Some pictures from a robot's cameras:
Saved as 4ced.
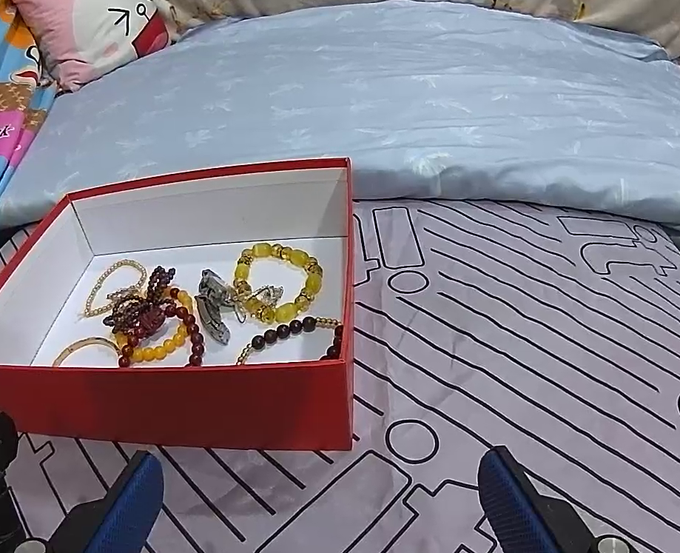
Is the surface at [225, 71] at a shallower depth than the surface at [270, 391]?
no
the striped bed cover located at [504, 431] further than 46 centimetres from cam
no
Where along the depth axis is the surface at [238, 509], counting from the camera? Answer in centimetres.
18.8 centimetres
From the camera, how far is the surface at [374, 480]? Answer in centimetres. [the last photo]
19.8 centimetres
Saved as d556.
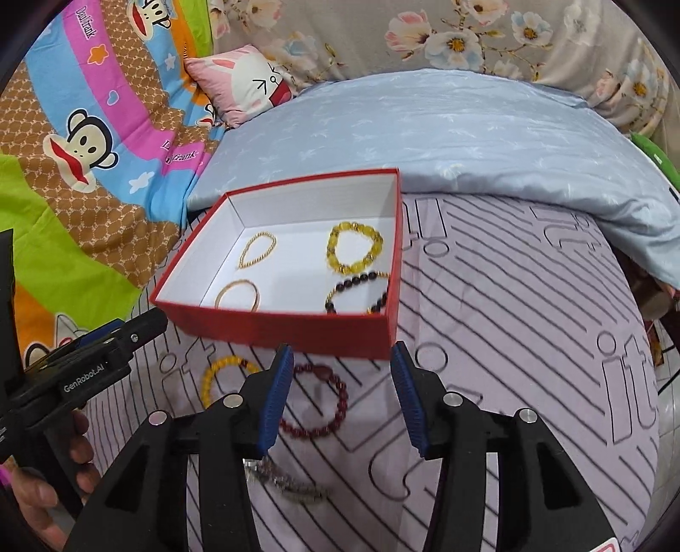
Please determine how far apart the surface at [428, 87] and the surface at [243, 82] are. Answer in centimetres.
61.4 centimetres
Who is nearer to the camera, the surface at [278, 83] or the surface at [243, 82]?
the surface at [243, 82]
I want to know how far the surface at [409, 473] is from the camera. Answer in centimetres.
14.0 centimetres
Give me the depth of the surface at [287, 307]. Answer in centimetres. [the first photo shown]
28.1 centimetres
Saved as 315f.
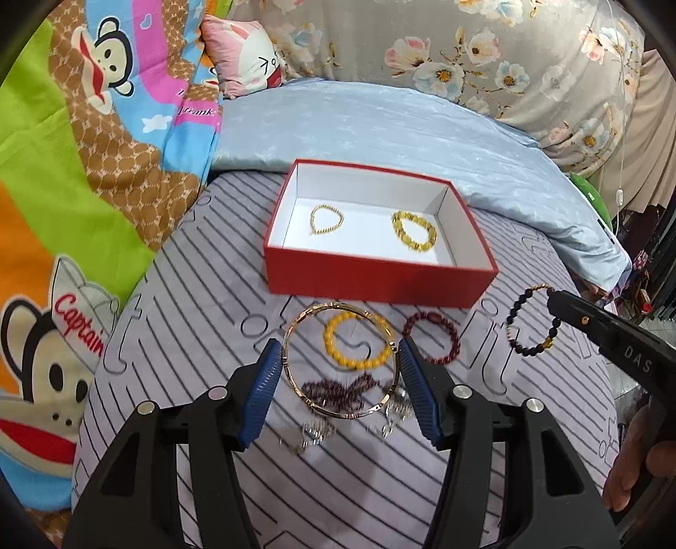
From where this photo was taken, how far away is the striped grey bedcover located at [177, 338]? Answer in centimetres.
21.0 centimetres
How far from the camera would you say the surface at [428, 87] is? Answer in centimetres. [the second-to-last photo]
62.1 centimetres
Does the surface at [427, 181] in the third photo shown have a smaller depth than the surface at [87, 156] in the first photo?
yes
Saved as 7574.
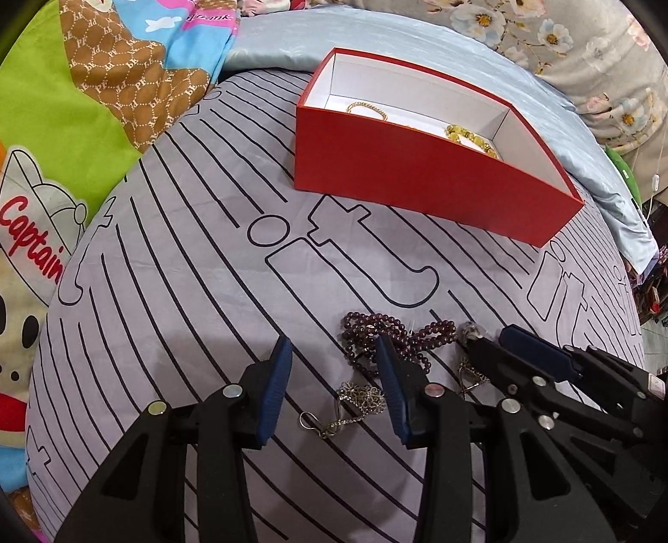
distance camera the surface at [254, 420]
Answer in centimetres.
6.7 centimetres
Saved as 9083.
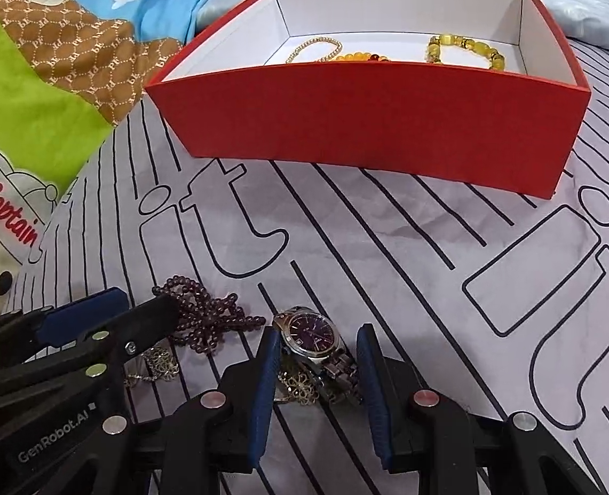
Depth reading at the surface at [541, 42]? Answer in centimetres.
13.5 centimetres
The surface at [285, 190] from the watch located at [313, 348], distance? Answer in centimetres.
9.1 centimetres
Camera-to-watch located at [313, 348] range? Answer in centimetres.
12.0 centimetres
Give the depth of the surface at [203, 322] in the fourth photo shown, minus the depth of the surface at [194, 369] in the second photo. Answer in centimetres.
-10.1 centimetres
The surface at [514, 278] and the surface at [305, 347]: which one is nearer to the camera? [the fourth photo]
the surface at [305, 347]
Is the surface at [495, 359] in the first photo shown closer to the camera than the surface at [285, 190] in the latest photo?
no
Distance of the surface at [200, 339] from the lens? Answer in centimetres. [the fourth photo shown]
12.2 centimetres
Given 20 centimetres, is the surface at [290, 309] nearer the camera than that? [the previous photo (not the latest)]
yes
